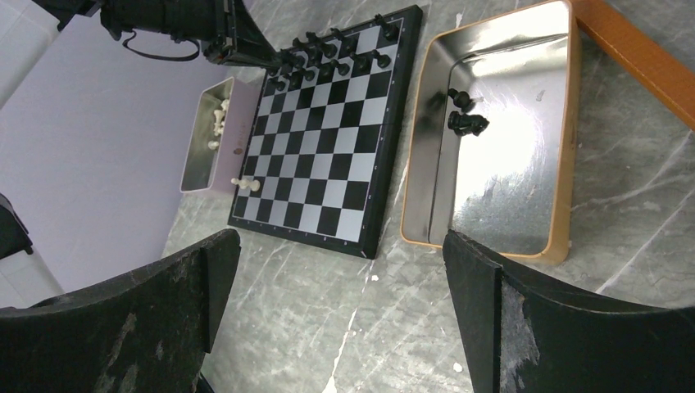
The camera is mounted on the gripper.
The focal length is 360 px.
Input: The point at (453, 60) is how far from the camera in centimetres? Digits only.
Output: 34.6
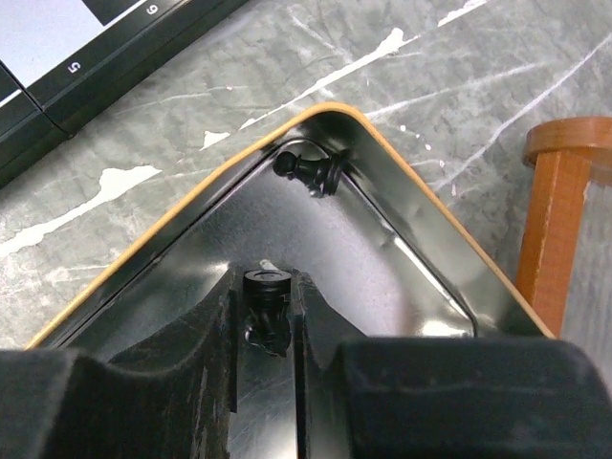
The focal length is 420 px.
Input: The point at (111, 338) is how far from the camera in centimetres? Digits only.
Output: 14.4
